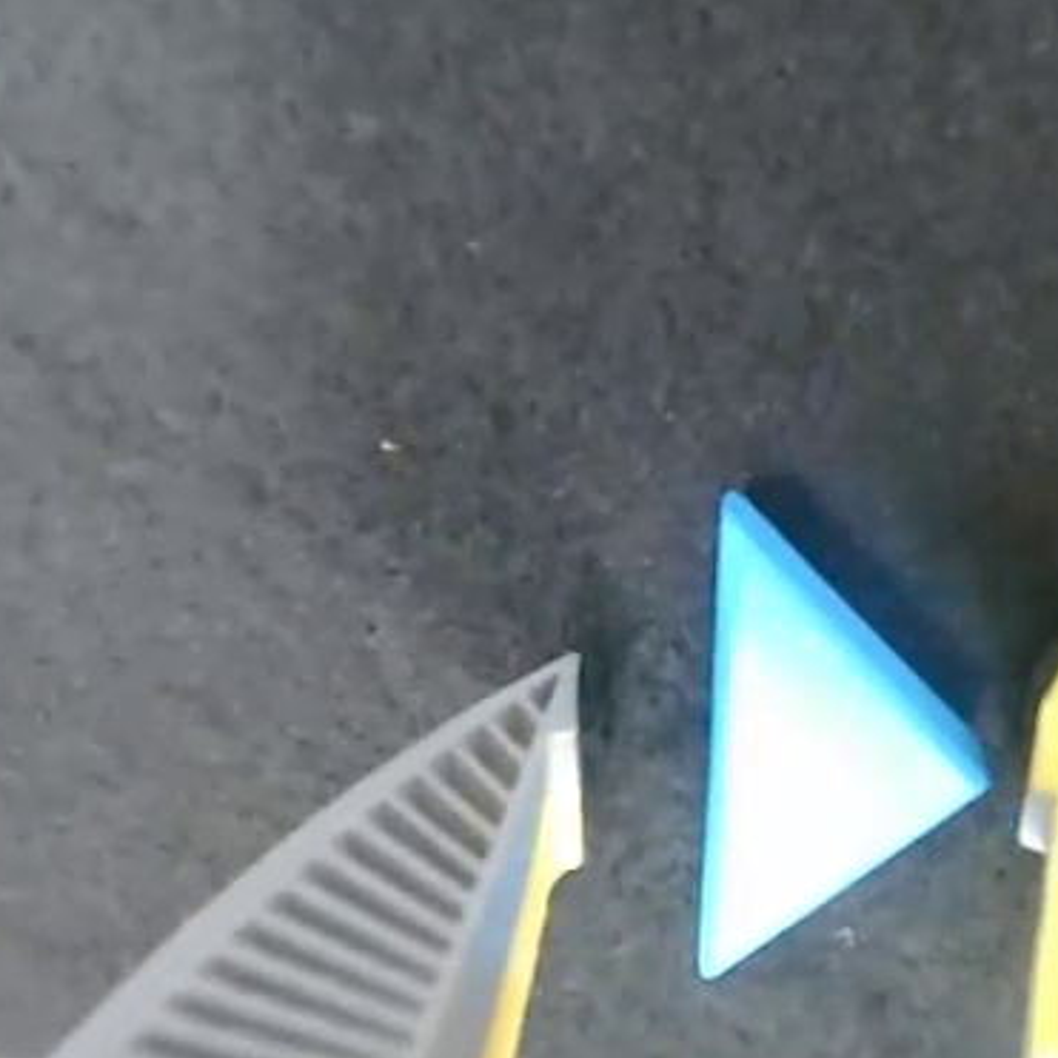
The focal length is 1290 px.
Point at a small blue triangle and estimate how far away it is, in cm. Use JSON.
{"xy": [845, 759], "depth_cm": 11.1}
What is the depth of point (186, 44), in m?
0.09
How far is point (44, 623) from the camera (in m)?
0.11
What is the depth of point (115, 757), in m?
0.12
